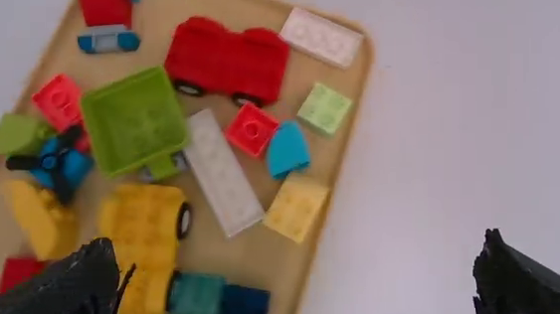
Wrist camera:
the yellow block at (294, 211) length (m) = 0.046
